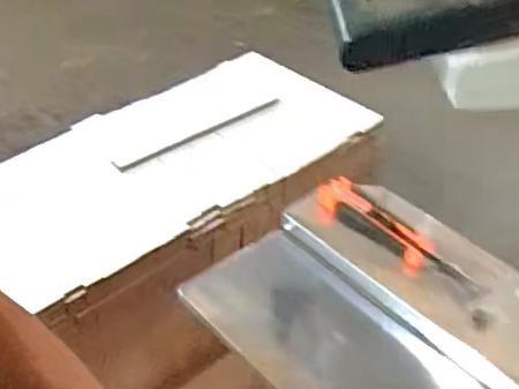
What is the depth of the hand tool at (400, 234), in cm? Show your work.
Edges: (325, 182), (474, 293)
Real size parallel to the image plane: about 17.9 cm
Size in the image = sqrt((474 - 325)^2 + (293 - 182)^2) = 186 px
Focal length: about 660 px
Depth = focal length * real size / size in the image = 660 * 17.9 / 186 = 63.5 cm
